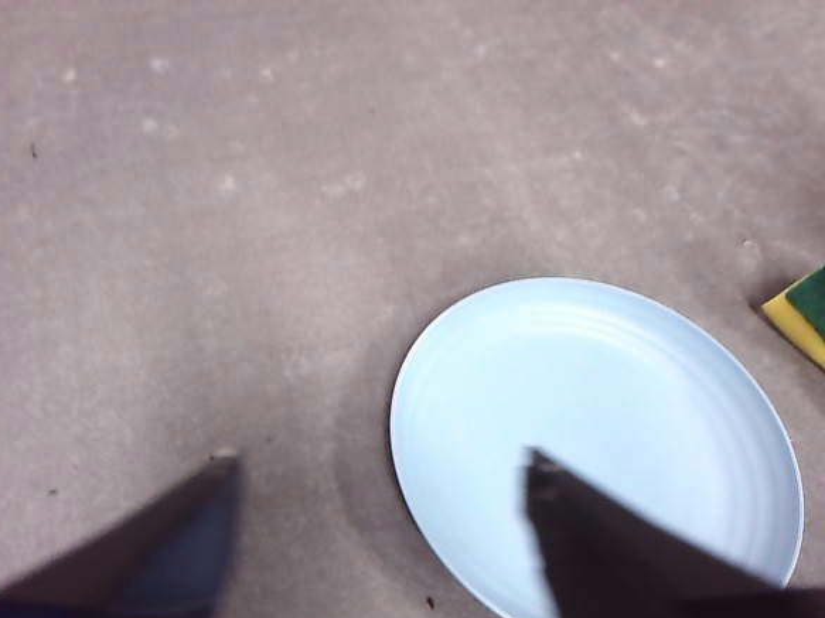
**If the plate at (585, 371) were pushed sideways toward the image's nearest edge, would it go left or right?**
right

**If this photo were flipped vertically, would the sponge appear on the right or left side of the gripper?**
right

